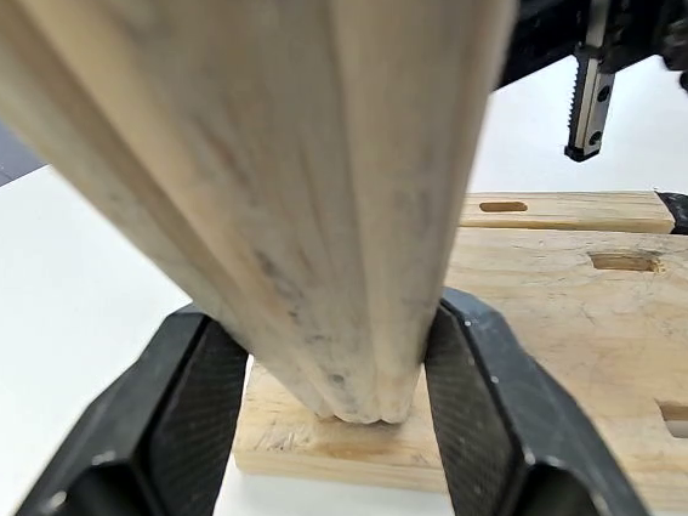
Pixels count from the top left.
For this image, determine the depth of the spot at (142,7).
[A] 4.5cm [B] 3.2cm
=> B
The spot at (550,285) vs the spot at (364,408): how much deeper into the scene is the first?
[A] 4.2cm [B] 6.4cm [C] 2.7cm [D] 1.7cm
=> B
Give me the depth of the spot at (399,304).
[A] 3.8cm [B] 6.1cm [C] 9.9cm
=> B
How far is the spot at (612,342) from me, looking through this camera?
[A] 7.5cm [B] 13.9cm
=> B
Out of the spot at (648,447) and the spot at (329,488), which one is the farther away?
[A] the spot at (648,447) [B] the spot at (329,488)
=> B
